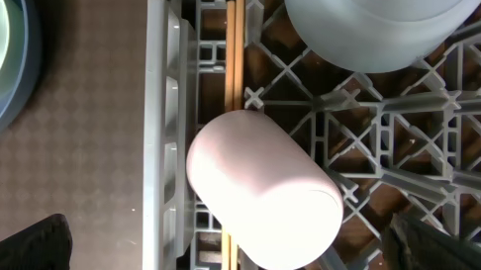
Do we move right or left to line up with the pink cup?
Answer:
Right.
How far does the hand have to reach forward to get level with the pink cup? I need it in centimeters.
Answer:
5.8 centimetres.
